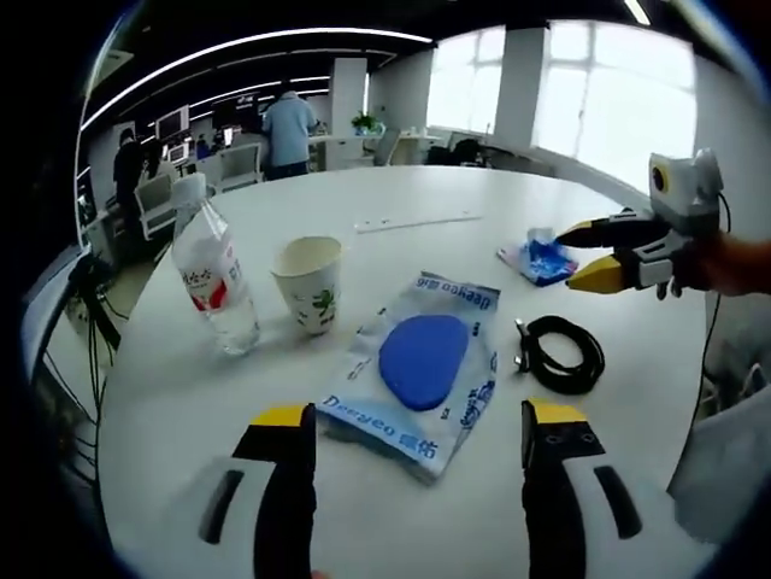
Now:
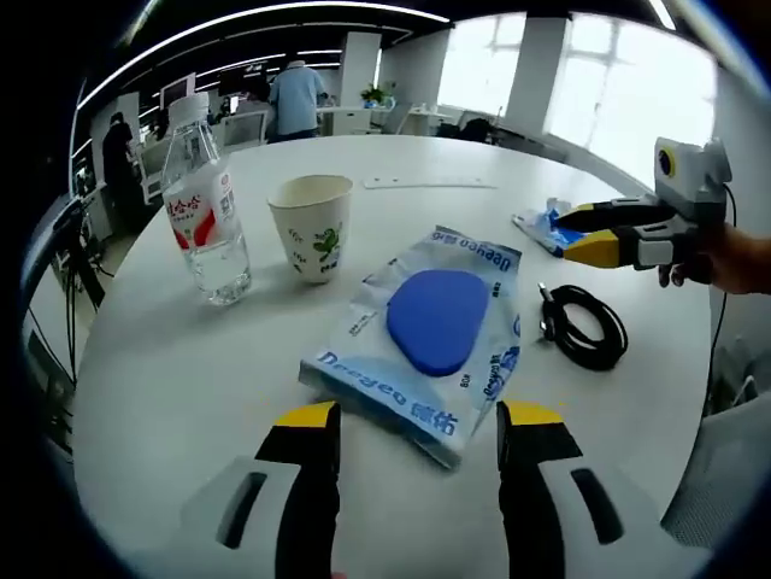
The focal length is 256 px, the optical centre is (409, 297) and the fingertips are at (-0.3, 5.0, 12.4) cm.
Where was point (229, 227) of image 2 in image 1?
[238, 290]
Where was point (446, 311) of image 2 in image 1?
[429, 354]
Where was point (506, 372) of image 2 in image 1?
[482, 403]
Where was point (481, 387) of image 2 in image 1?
[458, 419]
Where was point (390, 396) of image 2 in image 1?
[382, 429]
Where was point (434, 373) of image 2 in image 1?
[419, 408]
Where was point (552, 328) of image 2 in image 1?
[526, 361]
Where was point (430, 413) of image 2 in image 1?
[415, 441]
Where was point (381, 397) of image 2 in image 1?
[374, 431]
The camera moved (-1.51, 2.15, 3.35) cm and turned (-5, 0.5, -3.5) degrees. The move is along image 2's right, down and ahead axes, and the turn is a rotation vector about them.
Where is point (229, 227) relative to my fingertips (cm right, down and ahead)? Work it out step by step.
Match in image 1: (238, 290)
Lens distortion: too large to triangulate
Estimated depth ≈ 15.2 cm
Right of the camera ≈ -13.5 cm
Down from the camera ≈ -5.2 cm
From the fingertips = (right, down, depth) - fingertips = (-13.5, -5.2, 15.2) - (-0.3, 5.0, 12.4) = (-13.2, -10.2, 2.8) cm
Between the fingers? no
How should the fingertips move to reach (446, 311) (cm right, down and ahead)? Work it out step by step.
Match in image 1: (429, 354)
Lens distortion: small
Without the rotation = (429, 354) rotated by (5, -0.5, 3.5) degrees = (424, 332)
Disparity in x = 424 - 446 = -22 px
Pixels from centre = 424 - 409 = 15 px
Depth = (focal length · move right - pixels from centre · move ahead) / disparity = (256 · (-1.51) - 15 · 3.35) / (-22) = (-386.56 - 50.25) / (-22) = -436.81 / (-22) = 19.9 cm
Right of the camera = (x - centre x) · depth / focal length = (446 - 409) · 19.9 / 256 = 2.9 cm
Down from the camera = (y - centre y) · depth / focal length = (311 - 297) · 19.9 / 256 = 1.1 cm
From the fingertips = (right, down, depth) - fingertips = (2.9, 1.1, 19.9) - (-0.3, 5.0, 12.4) = (3.2, -3.9, 7.5) cm
Between the fingers? no
